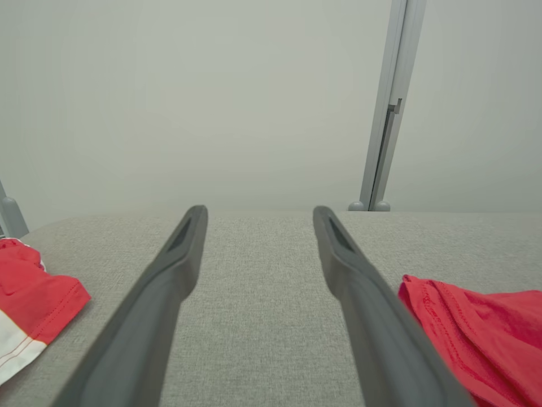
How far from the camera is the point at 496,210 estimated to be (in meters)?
0.738

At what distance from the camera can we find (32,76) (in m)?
0.595

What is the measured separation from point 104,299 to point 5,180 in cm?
73.6

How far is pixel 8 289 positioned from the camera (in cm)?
23.6

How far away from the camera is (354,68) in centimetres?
58.8

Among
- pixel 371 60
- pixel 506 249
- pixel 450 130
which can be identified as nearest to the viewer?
pixel 506 249

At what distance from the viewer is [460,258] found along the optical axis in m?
0.317

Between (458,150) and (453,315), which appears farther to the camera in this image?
(458,150)

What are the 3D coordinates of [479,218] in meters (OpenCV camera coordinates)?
(0.328, 0.024, 0.432)

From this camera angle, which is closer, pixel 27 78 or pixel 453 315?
pixel 453 315

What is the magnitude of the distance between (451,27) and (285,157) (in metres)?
0.441

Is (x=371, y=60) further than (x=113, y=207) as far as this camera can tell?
No

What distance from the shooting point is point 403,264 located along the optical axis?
30.8cm

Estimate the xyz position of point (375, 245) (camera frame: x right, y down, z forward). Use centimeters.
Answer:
(13.0, 5.1, 34.4)

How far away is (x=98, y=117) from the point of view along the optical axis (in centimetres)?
63.8

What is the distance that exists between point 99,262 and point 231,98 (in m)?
0.443

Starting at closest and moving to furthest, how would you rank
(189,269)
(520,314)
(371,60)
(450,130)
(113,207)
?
(189,269) < (520,314) < (371,60) < (450,130) < (113,207)

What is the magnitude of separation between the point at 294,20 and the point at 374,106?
0.832 ft

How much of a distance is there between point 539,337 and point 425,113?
0.565 m

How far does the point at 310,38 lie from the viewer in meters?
0.562

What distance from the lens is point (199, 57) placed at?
1.901 feet

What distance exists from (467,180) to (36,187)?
3.738ft

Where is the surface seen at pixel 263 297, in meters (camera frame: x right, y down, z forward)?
(-0.006, 0.089, 0.265)
